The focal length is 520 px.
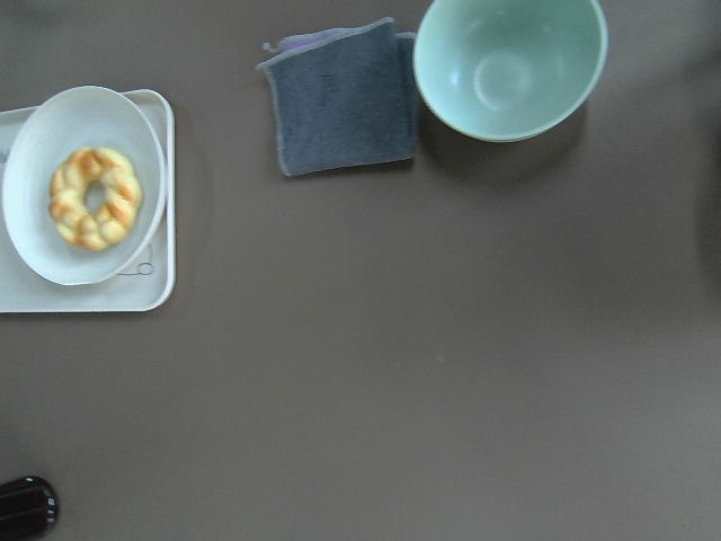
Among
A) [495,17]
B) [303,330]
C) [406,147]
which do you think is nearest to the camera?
[495,17]

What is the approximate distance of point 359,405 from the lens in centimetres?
46.7

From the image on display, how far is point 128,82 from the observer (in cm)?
57.6

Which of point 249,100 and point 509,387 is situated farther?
point 249,100

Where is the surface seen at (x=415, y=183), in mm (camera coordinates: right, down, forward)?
(47, -76, 463)

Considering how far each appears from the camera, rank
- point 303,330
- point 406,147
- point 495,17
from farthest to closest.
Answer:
point 303,330
point 406,147
point 495,17

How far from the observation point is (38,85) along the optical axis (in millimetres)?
628

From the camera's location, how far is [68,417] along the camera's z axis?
0.58 metres

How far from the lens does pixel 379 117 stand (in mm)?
460

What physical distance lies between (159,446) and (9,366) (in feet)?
0.76

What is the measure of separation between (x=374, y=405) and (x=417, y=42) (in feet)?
1.00

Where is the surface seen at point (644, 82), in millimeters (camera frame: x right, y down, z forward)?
(217, -143, 399)

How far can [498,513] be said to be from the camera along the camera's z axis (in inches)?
16.46

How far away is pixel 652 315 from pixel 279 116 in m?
0.36

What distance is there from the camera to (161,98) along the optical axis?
20.94 inches

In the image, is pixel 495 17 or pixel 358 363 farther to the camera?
pixel 358 363

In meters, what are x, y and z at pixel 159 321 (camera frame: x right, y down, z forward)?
(-0.211, 0.055, 0.544)

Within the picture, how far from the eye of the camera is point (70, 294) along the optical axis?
57.3 centimetres

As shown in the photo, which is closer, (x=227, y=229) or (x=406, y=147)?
(x=406, y=147)

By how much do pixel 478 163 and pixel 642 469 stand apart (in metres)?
0.27

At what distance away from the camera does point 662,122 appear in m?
0.40

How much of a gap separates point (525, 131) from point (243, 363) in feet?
1.08

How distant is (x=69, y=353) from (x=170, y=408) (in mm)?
152
